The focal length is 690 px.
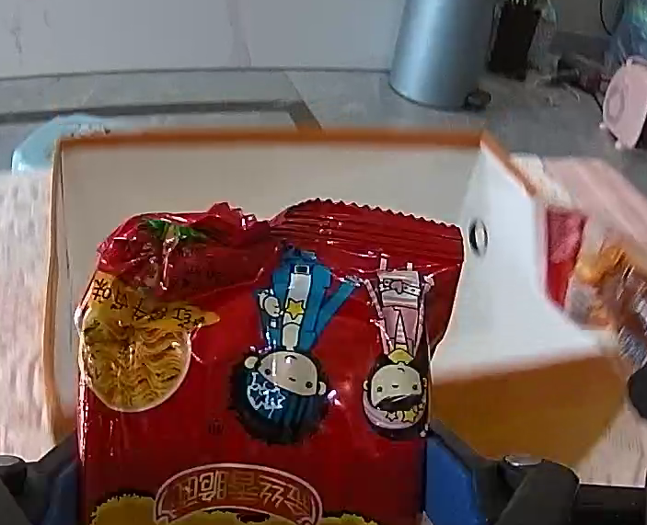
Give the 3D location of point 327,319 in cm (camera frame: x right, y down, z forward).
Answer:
(0.1, 1.1, 12.8)

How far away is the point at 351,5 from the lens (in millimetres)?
1736

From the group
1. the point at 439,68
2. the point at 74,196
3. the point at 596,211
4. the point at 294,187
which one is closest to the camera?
the point at 74,196

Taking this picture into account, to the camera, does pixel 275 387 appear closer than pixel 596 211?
Yes

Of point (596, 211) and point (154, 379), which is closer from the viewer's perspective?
point (154, 379)

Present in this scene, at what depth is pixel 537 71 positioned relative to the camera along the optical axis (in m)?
2.142

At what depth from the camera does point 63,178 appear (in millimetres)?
393

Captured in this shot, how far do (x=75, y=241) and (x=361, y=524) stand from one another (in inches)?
13.93

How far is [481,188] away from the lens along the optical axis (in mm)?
479

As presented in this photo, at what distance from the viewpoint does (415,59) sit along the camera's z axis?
1.735 meters

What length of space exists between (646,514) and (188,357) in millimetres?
81

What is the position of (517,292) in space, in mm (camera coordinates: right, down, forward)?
(130, 20, 447)

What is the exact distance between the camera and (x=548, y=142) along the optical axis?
173.6cm

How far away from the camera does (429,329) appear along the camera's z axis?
0.431 feet

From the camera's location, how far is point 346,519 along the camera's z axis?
118 millimetres

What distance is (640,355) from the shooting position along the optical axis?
18.3 centimetres

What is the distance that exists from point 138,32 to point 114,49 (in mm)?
74

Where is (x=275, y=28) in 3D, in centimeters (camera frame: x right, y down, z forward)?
(-11.9, -61.4, 171.9)

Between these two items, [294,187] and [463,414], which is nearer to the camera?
[463,414]

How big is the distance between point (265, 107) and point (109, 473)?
1.564m

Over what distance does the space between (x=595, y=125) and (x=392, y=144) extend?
1.674 m

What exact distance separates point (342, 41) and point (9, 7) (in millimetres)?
879

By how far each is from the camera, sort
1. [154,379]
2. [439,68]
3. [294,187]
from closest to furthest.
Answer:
[154,379] < [294,187] < [439,68]
